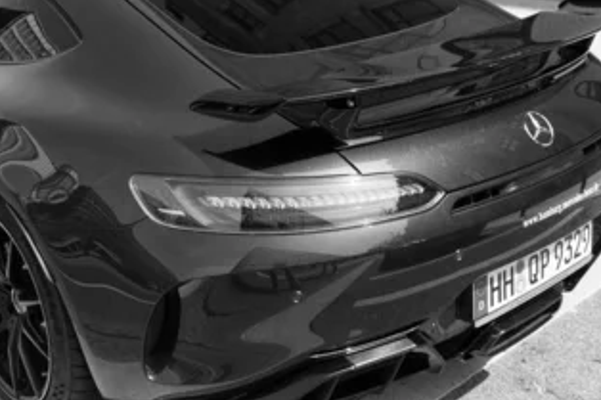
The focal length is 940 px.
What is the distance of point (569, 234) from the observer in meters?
2.92

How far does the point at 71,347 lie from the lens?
2.65m

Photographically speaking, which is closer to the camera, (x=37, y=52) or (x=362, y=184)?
(x=362, y=184)

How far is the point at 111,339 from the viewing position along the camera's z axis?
2.47 meters

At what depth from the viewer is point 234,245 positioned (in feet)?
7.53

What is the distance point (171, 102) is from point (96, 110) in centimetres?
24

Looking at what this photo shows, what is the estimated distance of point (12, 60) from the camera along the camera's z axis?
9.75ft

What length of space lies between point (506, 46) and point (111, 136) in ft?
3.75

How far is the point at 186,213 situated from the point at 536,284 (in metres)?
1.12

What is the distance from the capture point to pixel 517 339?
2.88 meters

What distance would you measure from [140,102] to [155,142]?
18cm

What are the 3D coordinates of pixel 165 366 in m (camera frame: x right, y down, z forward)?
(-0.35, 0.43, 2.43)

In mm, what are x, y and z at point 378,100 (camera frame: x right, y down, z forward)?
(191, -249, 2376)

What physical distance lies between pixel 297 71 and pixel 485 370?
134cm

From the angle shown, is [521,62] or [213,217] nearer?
[213,217]

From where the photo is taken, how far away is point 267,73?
8.57 feet

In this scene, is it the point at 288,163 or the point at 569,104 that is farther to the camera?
the point at 569,104

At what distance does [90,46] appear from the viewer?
2766mm

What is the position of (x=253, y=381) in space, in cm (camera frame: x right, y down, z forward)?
(-12, 46, 242)

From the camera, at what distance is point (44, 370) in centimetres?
288

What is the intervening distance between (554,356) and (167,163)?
68.1 inches
